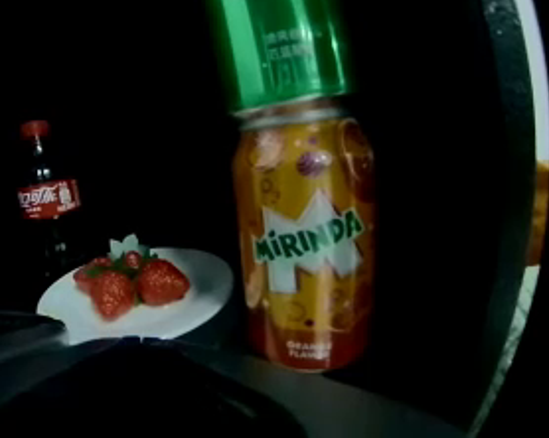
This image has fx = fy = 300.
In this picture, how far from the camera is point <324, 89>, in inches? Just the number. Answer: 3.9
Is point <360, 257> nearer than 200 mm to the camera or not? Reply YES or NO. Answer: YES
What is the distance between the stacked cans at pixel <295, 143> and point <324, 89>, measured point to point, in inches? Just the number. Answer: 0.8
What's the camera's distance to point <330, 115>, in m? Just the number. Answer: 0.104
